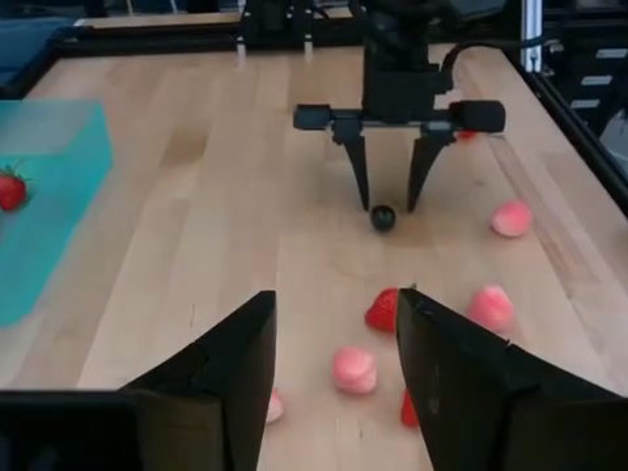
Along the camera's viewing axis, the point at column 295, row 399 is 27.2 cm out.
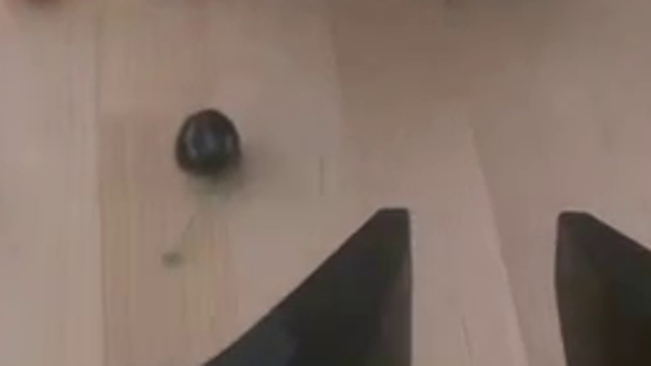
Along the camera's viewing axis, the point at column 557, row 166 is 29.4 cm out.
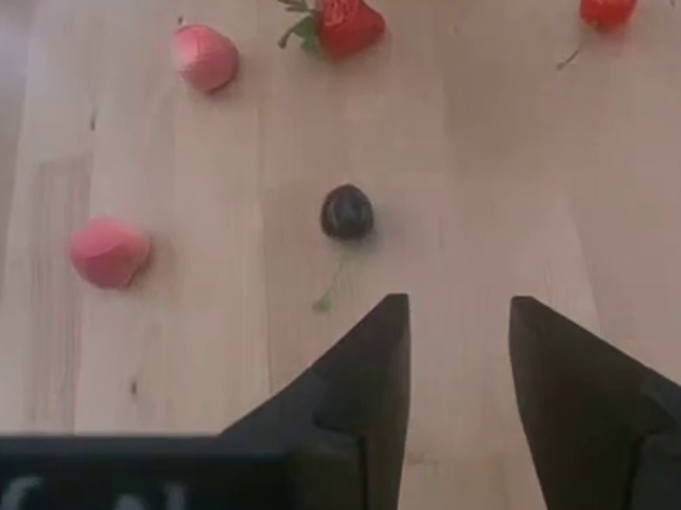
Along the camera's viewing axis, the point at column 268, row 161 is 28.3 cm out.
